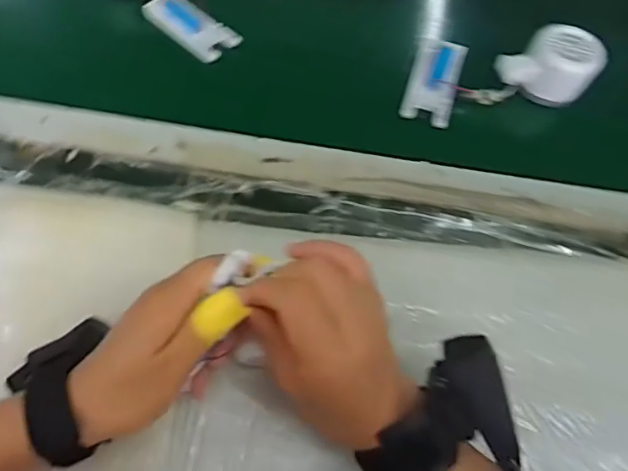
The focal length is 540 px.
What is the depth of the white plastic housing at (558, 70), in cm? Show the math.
Edge pixels: (516, 90), (596, 37)
True size: about 8.9 cm
Size in pixels = sqrt((596 - 516)^2 + (90 - 37)^2) = 96 px
Distance = focal length * true size / size in pixels = 540 * 8.9 / 96 = 50.1 cm
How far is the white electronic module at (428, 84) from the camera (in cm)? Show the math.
Edge pixels: (456, 43), (433, 127)
True size: about 8.4 cm
Size in pixels = sqrt((456 - 433)^2 + (127 - 43)^2) = 87 px
Distance = focal length * true size / size in pixels = 540 * 8.4 / 87 = 52.1 cm
